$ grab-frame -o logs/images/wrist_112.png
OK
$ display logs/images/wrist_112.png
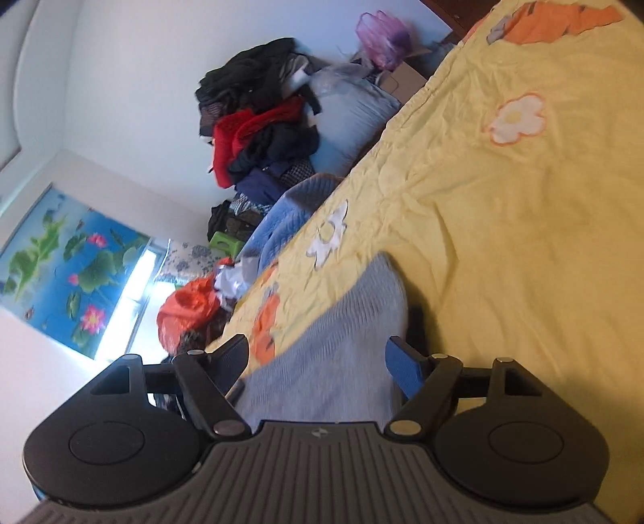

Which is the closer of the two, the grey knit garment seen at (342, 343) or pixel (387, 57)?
the grey knit garment seen at (342, 343)
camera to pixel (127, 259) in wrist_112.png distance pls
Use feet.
7.1 feet
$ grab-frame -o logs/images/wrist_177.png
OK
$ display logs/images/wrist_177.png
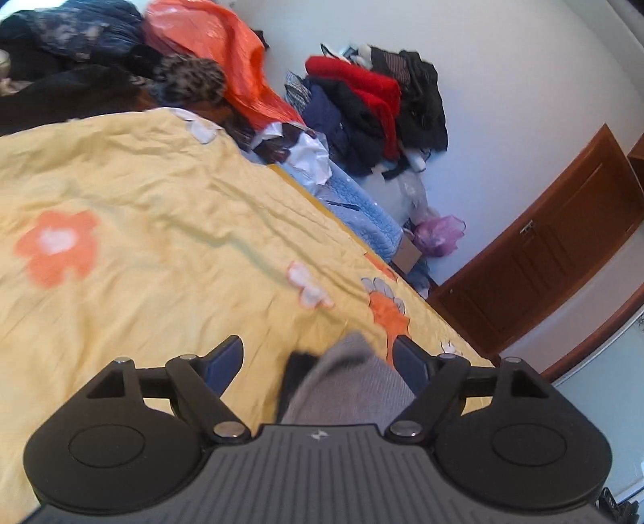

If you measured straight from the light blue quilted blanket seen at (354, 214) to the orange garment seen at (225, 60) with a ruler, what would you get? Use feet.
1.4 feet
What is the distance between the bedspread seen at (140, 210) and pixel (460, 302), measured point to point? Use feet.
7.8 feet
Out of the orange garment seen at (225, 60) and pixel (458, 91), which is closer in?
the orange garment seen at (225, 60)
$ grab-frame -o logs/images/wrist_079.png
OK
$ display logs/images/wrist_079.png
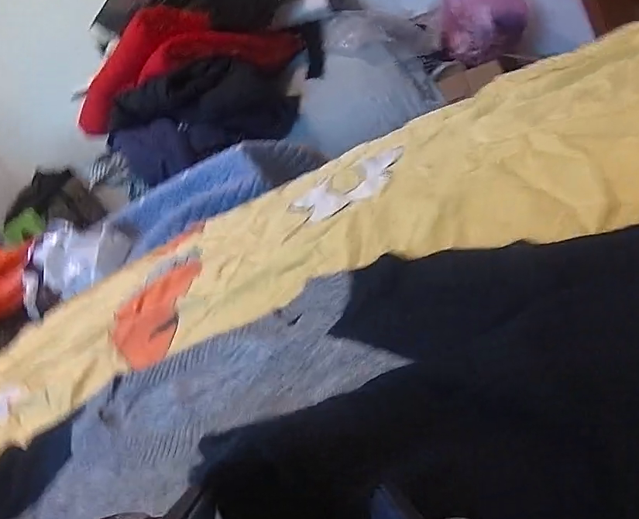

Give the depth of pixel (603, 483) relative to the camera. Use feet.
0.4 feet
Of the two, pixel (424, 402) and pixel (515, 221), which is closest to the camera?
pixel (424, 402)
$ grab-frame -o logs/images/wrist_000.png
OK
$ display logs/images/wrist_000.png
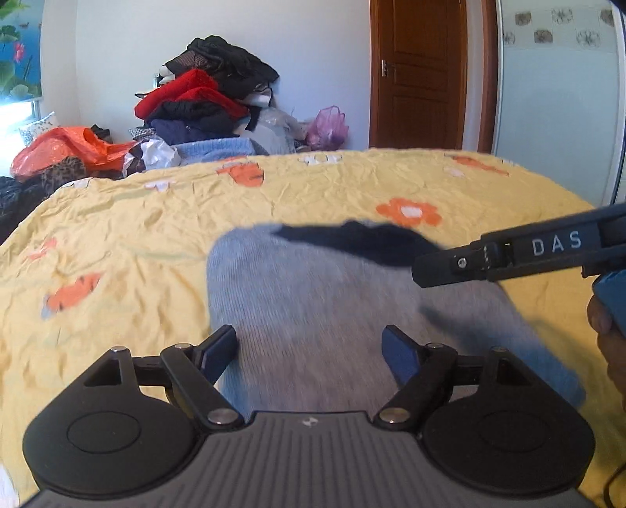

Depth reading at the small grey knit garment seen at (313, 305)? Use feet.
0.6 feet
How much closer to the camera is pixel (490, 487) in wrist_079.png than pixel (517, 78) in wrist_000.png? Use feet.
2.5 feet
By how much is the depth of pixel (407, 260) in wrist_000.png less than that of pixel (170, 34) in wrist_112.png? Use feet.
4.0 feet
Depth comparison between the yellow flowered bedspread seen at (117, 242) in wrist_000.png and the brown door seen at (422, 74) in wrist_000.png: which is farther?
the brown door
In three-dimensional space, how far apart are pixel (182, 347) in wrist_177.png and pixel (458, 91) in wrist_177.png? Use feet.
7.2 feet
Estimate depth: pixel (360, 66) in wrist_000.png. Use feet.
6.3 feet
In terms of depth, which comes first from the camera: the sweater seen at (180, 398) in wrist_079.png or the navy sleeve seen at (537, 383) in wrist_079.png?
the navy sleeve
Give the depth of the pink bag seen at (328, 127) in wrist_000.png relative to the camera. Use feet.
6.3 feet
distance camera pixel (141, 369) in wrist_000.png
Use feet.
0.3 feet
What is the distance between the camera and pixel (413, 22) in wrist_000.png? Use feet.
5.5 feet
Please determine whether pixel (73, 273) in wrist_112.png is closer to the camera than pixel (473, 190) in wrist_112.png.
no
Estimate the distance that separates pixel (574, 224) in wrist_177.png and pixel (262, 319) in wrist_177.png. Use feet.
8.2 feet
